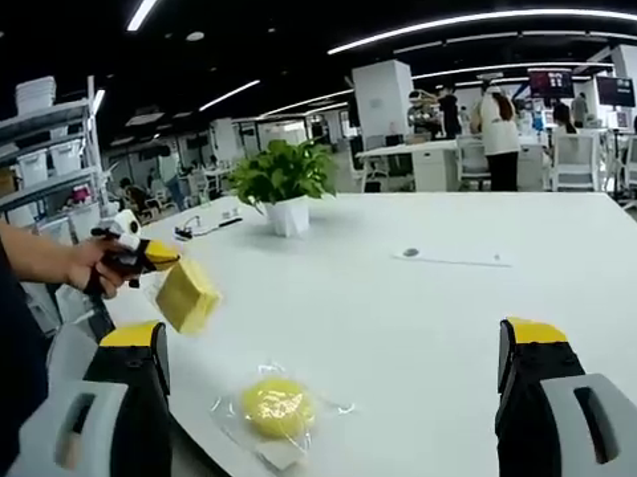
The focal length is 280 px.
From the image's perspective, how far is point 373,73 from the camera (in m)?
4.968

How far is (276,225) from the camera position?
95.0 cm

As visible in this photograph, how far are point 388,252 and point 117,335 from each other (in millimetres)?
663

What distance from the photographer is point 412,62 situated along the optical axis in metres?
5.183

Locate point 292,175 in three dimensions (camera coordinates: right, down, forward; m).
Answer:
(-0.082, -0.197, 0.859)

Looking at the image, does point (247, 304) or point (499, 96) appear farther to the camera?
point (499, 96)

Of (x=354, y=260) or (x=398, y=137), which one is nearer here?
(x=354, y=260)

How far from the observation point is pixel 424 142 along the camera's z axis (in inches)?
150.36

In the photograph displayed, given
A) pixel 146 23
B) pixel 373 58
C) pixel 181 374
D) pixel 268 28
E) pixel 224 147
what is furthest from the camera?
pixel 224 147

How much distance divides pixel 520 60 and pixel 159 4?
6.768 m

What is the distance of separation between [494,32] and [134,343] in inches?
220.67

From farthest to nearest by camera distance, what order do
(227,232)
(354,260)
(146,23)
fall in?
(146,23) → (227,232) → (354,260)

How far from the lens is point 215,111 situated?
17.985 ft

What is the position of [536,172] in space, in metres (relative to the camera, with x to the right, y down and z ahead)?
(2.248, -0.602, 2.178)

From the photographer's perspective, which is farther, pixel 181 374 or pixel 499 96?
pixel 499 96

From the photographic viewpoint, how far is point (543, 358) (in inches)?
2.55

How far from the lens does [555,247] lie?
48.4cm

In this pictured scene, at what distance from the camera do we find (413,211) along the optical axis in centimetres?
95.2

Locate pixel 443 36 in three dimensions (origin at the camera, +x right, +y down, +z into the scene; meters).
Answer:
(2.204, -3.512, 3.598)

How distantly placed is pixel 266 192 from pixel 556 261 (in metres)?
0.837

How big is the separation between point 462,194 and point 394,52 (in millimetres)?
4967

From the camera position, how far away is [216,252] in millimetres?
919

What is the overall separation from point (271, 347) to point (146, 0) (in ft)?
8.820
